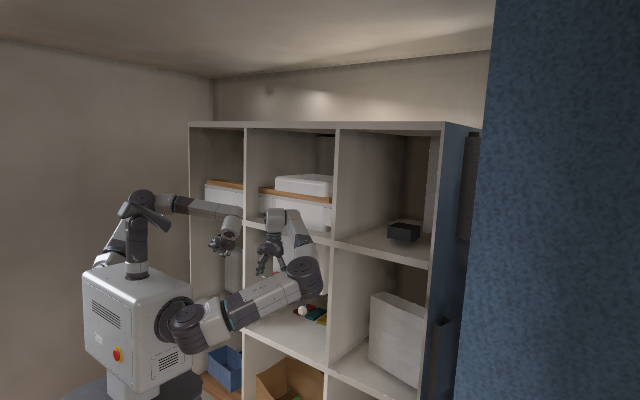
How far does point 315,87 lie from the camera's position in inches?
89.93

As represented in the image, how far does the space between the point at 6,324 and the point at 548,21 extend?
2.676 m

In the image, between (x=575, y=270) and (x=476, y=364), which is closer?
(x=575, y=270)

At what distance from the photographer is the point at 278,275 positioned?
1.084 metres

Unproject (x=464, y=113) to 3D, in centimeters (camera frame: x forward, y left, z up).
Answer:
(177.8, -70.0, 41.9)

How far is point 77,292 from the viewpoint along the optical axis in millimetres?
2258

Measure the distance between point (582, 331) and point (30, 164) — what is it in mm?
2466

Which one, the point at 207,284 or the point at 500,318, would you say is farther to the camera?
the point at 207,284

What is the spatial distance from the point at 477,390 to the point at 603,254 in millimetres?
337

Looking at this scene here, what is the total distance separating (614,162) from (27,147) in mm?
2471

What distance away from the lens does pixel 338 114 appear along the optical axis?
86.77 inches

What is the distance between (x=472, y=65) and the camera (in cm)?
173.5

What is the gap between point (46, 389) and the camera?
7.176 ft

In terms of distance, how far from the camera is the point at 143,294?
1005 millimetres

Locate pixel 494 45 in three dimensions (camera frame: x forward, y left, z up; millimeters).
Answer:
(621, -295, 261)

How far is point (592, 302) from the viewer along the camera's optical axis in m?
0.575

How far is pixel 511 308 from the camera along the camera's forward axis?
64.6 cm

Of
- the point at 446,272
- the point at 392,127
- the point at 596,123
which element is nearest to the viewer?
the point at 596,123

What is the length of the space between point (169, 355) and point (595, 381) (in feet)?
3.291

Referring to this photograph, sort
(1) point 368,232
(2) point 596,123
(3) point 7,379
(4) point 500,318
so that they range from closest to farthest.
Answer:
(2) point 596,123 → (4) point 500,318 → (1) point 368,232 → (3) point 7,379

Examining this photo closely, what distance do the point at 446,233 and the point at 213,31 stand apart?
1274 millimetres

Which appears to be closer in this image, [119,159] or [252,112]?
[119,159]

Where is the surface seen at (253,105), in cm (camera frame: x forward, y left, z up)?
(262.0, 47.5, 67.4)
